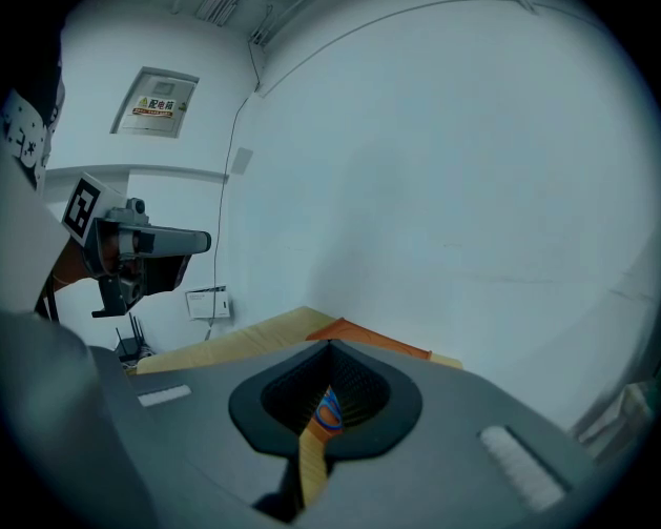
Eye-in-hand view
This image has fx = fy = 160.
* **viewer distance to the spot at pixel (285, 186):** 69.5cm
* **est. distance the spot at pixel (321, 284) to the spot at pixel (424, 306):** 37.1cm
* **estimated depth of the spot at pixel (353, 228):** 50.3cm
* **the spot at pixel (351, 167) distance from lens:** 47.9cm
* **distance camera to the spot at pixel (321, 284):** 61.6cm
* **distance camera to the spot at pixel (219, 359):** 31.5cm
